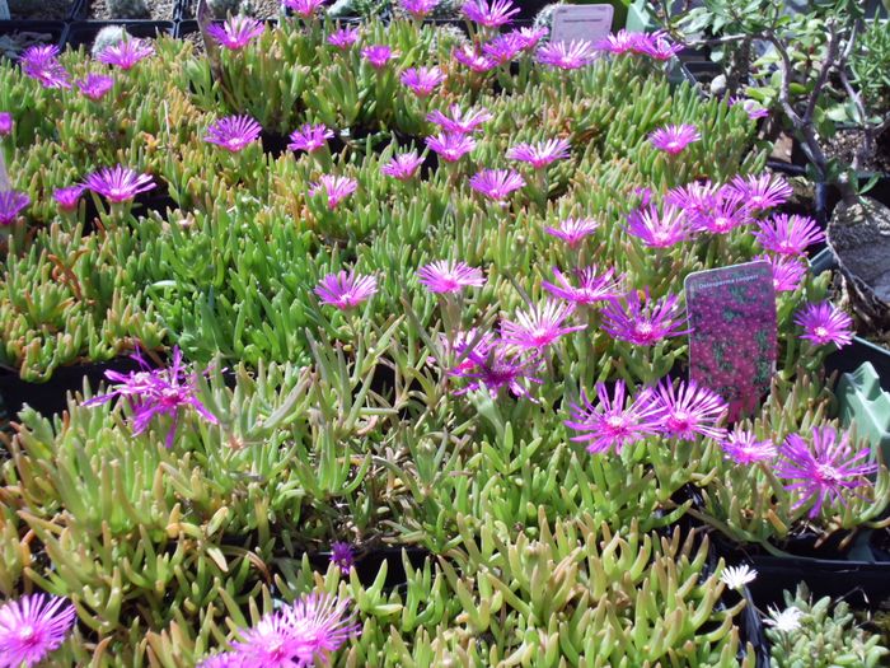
(1) Tell me the depth offset from the spot at (129, 434) to the spot at (140, 335). Answer in a sentence.
Solution: Depth-wise, the spot at (140, 335) exceeds the spot at (129, 434) by 16.5 cm.
(2) Along the viewing direction, how far away is the magenta flower located at (613, 419)? Answer in a sentence.
Solution: Seen from the camera, the magenta flower located at (613, 419) lies at a depth of 74.0 cm.
(3) Checking: how far is the plastic plant tag located at (732, 332) from my camera right now? Answer in a sentence.
Solution: The image puts the plastic plant tag located at (732, 332) at a depth of 80.5 cm.
